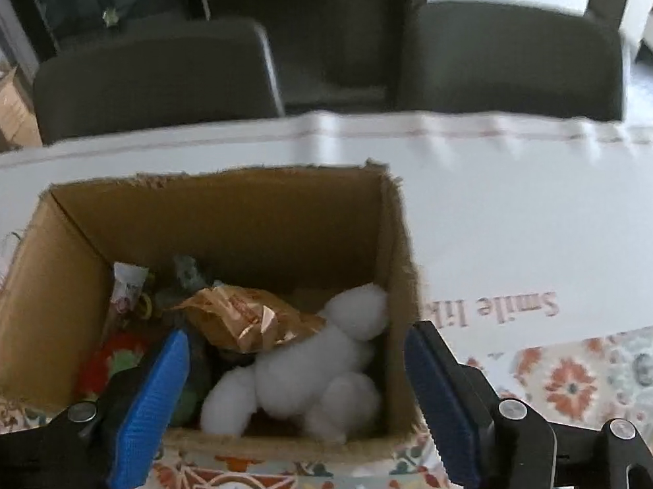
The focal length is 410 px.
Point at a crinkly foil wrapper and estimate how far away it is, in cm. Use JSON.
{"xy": [248, 316], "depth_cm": 22.1}
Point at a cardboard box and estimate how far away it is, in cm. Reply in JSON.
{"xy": [195, 205], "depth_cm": 25.0}
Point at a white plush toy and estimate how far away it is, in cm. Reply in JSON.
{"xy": [321, 376], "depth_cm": 22.8}
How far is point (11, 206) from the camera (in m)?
0.462
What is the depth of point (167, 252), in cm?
29.4
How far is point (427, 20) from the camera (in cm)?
44.3
